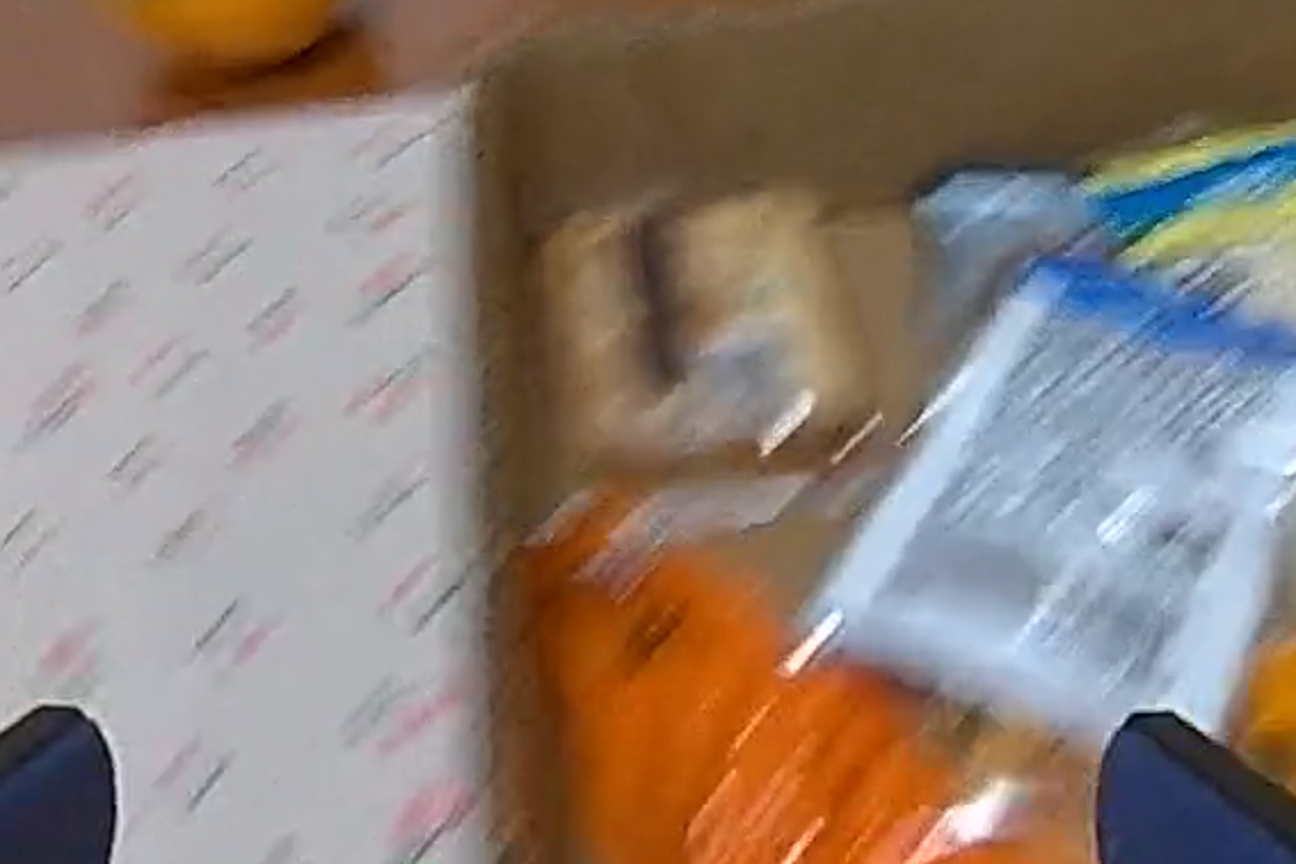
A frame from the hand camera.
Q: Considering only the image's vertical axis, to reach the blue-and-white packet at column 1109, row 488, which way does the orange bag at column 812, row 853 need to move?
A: up
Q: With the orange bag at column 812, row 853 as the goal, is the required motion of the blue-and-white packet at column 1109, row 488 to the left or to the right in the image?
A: left
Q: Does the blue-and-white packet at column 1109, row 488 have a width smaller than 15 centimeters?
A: yes
